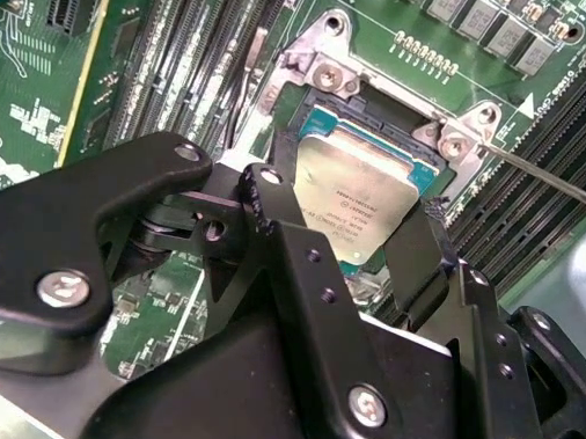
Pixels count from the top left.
How far is the cpu at [357, 198] from where the picture was taken? Tell me briefly.
About 14.8 cm from the camera.
Which one's further back, the spot at pixel [212, 207] or the spot at pixel [565, 23]? Tell me briefly.
That would be the spot at pixel [565, 23].
Depth reading at the spot at pixel [227, 95]? Tell me briefly.
Depth: 14.3 cm.
